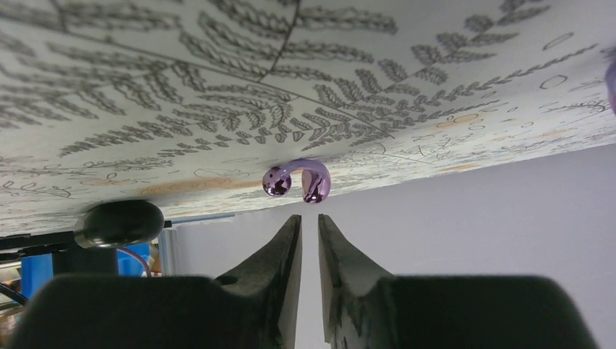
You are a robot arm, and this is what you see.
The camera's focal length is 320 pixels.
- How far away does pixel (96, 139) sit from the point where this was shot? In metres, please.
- Somewhere near 0.065 m.
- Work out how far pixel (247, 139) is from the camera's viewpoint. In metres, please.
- Pixel (247, 139) sits about 0.084 m away.
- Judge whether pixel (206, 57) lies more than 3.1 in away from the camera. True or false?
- false
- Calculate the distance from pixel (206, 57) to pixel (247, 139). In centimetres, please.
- Estimated: 4.5 cm.
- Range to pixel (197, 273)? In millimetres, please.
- About 718 mm from the camera.
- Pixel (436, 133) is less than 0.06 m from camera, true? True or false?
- false
